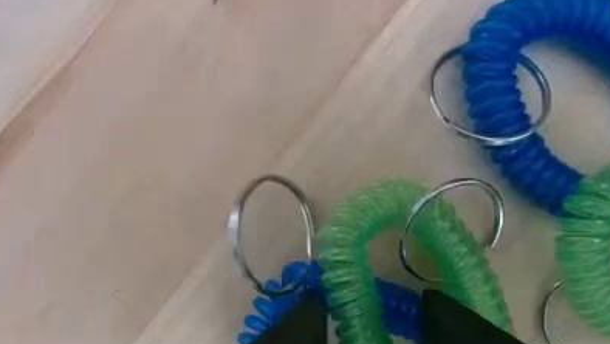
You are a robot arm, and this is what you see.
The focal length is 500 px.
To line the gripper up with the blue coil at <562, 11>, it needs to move 4.0 centimeters right.
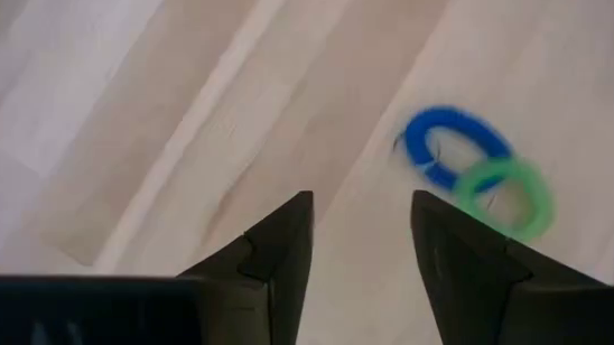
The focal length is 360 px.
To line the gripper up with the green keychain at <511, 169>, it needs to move 8.1 centimeters right.
